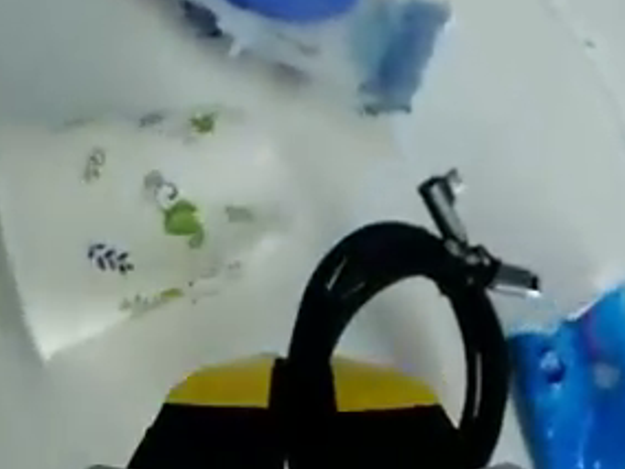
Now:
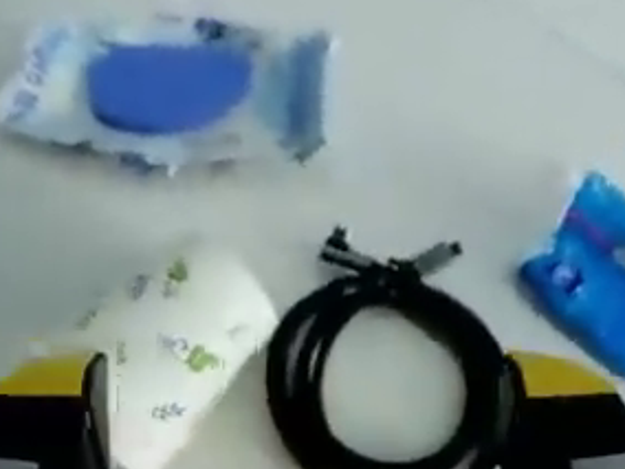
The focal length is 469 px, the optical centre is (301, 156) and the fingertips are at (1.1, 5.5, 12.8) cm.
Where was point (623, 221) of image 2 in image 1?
out of view
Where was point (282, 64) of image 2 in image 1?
[390, 13]
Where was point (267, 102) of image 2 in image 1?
[362, 36]
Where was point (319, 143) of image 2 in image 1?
[401, 107]
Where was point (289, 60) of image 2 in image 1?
[399, 13]
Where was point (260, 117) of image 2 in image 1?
[349, 46]
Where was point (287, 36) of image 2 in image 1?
out of view
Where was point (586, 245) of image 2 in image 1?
[579, 345]
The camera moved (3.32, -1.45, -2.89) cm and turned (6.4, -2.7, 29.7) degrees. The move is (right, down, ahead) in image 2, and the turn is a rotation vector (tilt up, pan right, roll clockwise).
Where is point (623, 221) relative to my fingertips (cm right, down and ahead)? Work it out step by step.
Match in image 1: out of view, so can't triangulate
Depth ≈ 18.4 cm
Right of the camera ≈ 15.4 cm
Down from the camera ≈ 3.1 cm
Offset = (right, down, depth) − fingertips = (15.4, 3.1, 18.4) − (1.1, 5.5, 12.8) = (14.3, -2.4, 5.6) cm
Would the fingertips close on that exact spot? no
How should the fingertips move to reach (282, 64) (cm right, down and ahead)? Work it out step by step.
Match in image 1: (390, 13)
Lens distortion: small
Corrected for the turn = (390, 13) rotated by (-6.4, 2.7, -29.7) degrees = (341, 36)
Parallax in x = 341 − 282 = 59 px
Pixels from centre = 341 − 301 = 40 px
Depth = (focal length × move right − pixels from centre × move ahead) / parallax = (469 × 3.32 − 40 × (-2.89)) / 59 = (1557.08 − (-115.6)) / 59 = 1672.68 / 59 = 28.4 cm
Right of the camera = (x − centre x) × depth / focal length = (282 − 301) × 28.4 / 469 = -1.2 cm
Down from the camera = (y − centre y) × depth / focal length = (64 − 156) × 28.4 / 469 = -5.6 cm
Offset = (right, down, depth) − fingertips = (-1.2, -5.6, 28.4) − (1.1, 5.5, 12.8) = (-2.3, -11.1, 15.6) cm
Would the fingertips close on that exact spot? no
